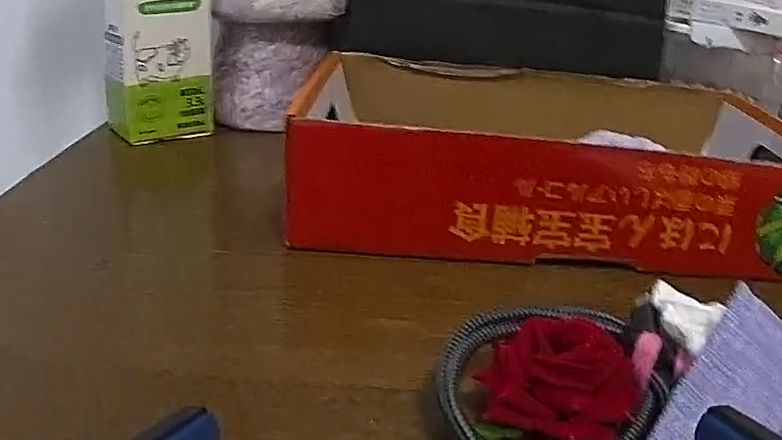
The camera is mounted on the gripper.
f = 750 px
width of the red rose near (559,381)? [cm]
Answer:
5.2
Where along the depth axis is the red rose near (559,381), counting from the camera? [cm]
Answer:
24.6
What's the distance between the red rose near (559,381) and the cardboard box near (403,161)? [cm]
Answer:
16.2
